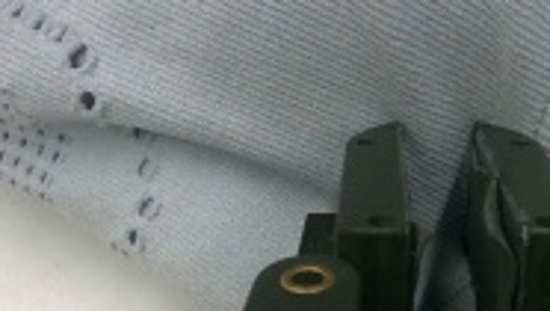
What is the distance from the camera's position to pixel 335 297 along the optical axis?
70 mm

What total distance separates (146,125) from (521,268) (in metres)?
0.071

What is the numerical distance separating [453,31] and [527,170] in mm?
27

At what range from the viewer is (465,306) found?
9.7 cm

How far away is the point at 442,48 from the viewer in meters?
0.102

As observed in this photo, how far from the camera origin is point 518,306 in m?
0.076

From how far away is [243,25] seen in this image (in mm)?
112

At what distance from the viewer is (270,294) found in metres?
0.071

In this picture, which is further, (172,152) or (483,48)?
(172,152)

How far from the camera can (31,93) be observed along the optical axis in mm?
124

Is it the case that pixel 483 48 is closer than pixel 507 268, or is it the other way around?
pixel 507 268

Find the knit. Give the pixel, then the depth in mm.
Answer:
(442, 220), 105 mm

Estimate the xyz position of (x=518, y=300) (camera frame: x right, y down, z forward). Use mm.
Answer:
(31, 18, 76)

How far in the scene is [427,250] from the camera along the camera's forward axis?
0.340ft

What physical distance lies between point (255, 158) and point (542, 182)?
51mm

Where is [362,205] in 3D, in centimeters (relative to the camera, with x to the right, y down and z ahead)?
(1.2, 0.7, 8.4)

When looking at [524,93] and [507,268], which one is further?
[524,93]
